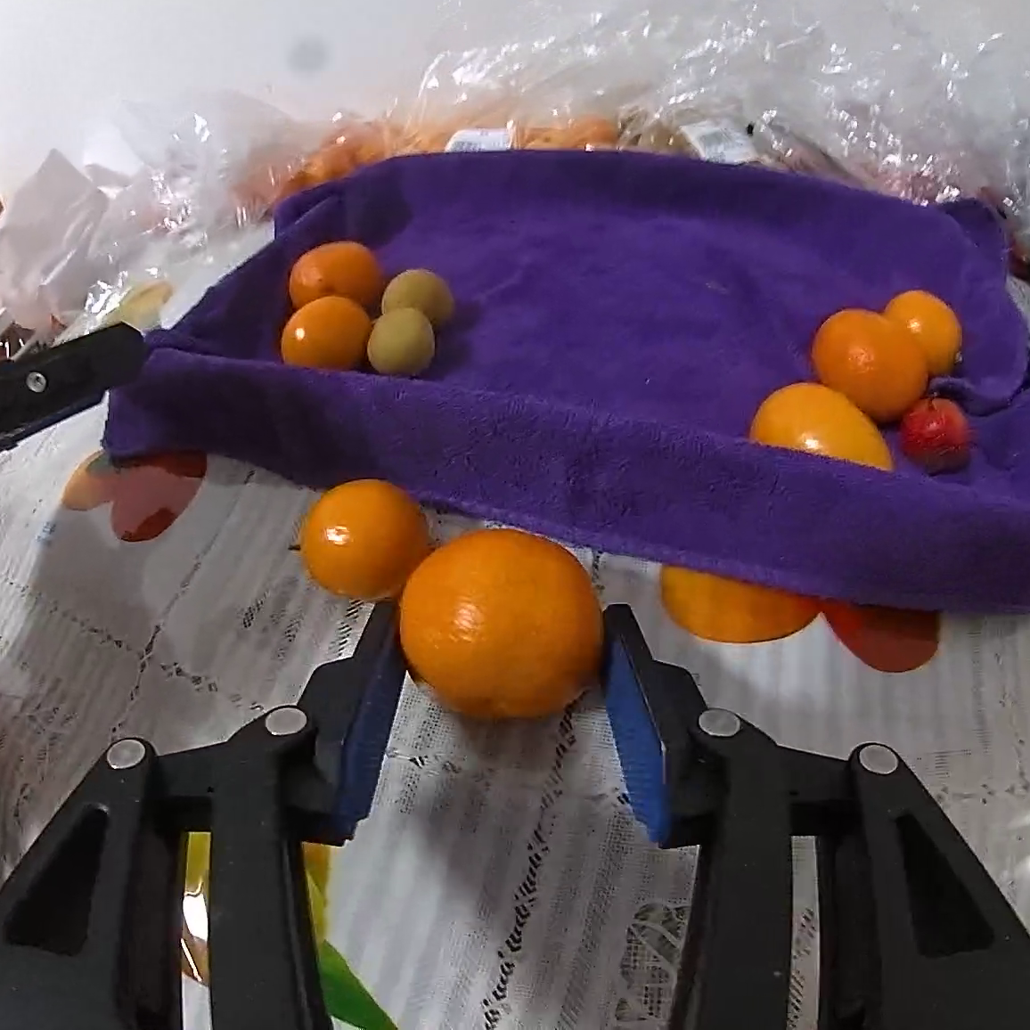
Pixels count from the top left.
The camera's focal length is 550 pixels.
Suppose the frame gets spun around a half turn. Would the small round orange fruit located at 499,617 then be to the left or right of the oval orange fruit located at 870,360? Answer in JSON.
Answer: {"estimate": "right"}
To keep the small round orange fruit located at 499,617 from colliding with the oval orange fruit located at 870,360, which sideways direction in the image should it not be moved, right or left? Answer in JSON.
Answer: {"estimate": "right"}
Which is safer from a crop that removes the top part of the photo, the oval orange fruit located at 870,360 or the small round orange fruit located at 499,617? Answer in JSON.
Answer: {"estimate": "the small round orange fruit"}
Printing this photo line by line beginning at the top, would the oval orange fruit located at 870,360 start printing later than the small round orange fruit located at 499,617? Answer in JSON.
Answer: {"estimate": "no"}
